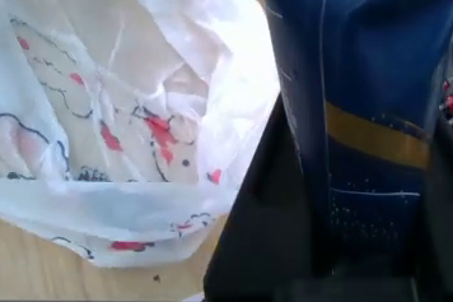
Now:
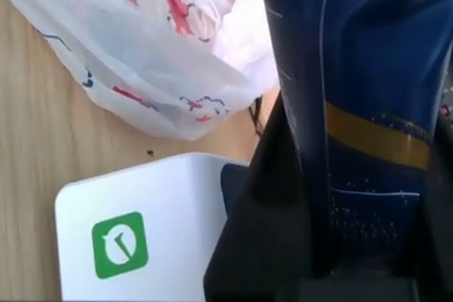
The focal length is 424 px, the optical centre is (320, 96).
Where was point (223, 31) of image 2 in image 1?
[202, 133]
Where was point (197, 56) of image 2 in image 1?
[177, 189]
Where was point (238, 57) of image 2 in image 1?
[219, 158]
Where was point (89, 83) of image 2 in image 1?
[91, 257]
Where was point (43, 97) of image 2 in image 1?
[59, 282]
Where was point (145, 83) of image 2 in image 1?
[136, 234]
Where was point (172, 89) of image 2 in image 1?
[160, 227]
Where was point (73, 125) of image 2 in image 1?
[86, 293]
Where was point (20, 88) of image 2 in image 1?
[40, 285]
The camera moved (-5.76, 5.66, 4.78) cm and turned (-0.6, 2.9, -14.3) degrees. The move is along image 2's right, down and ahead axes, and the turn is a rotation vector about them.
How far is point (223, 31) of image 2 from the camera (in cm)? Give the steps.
In image 1: (202, 133)
Lens distortion: small
Without the rotation = (202, 133) rotated by (0.6, -2.9, 14.3) degrees = (174, 96)
Parallax in y = 96 - 31 = 65 px
Pixels from centre = 96 - 96 = 0 px
Depth = (focal length · move down - pixels from centre · move ahead) / parallax = (424 · 5.66 - 0 · 4.78) / 65 = (2399.84 - 0) / 65 = 2399.84 / 65 = 36.9 cm
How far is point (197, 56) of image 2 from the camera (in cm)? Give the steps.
In image 1: (177, 189)
Lens distortion: small
Without the rotation = (177, 189) rotated by (0.6, -2.9, 14.3) degrees = (135, 145)
Parallax in y = 145 - 56 = 89 px
Pixels from centre = 145 - 96 = 49 px
Depth = (focal length · move down - pixels from centre · move ahead) / parallax = (424 · 5.66 - 49 · 4.78) / 89 = (2399.84 - 234.22) / 89 = 2165.62 / 89 = 24.3 cm
